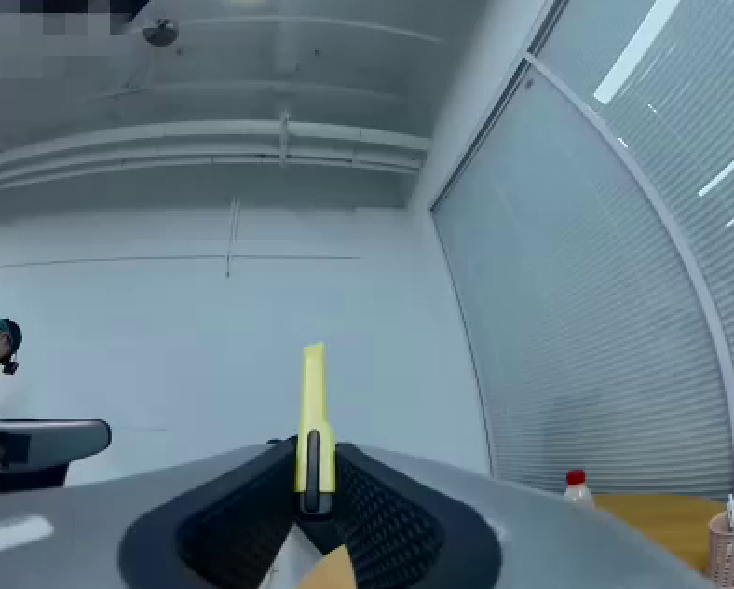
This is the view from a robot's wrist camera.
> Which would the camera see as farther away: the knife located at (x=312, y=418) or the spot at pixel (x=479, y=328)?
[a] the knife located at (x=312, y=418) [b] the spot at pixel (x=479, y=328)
b
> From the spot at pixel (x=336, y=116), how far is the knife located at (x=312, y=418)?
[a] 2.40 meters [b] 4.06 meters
a
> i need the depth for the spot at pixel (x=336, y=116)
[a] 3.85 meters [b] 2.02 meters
b
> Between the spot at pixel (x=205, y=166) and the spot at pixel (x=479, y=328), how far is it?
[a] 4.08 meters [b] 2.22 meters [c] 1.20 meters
b
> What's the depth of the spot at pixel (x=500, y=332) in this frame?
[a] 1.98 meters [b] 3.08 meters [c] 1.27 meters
c
